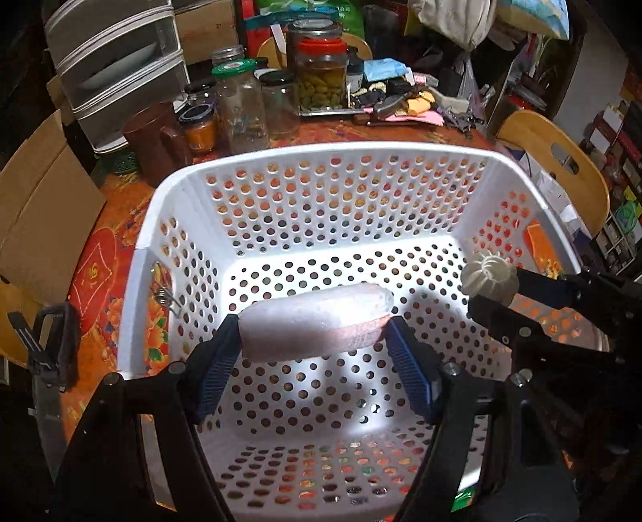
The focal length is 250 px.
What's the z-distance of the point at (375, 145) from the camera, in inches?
6.5
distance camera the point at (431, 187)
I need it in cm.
20.6
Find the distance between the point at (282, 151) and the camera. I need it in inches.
6.4
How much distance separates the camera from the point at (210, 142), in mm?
342
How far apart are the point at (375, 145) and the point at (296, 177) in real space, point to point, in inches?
2.5
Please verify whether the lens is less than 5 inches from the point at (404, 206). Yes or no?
No
